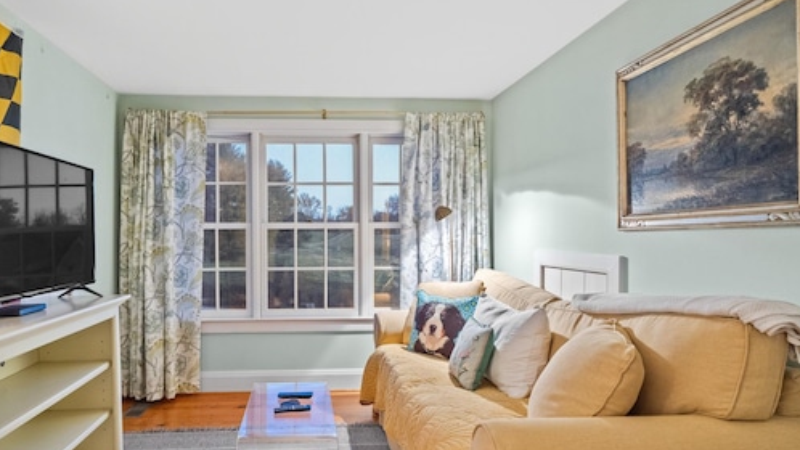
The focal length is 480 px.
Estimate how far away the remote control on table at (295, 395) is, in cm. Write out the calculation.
Endpoints: (277, 395), (313, 395)
True span ~ 20.1 cm
Span in the image = 313 - 277 = 36 px
Distance from the camera = focal length * true span / span in the image = 480 * 20.1 / 36 = 268.0 cm
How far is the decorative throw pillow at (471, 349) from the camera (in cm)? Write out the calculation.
Endpoints: (481, 323), (461, 387)
True span ~ 34.3 cm
Span in the image = sqrt((481 - 461)**2 + (387 - 323)**2) = 67 px
Distance from the camera = focal length * true span / span in the image = 480 * 34.3 / 67 = 245.7 cm
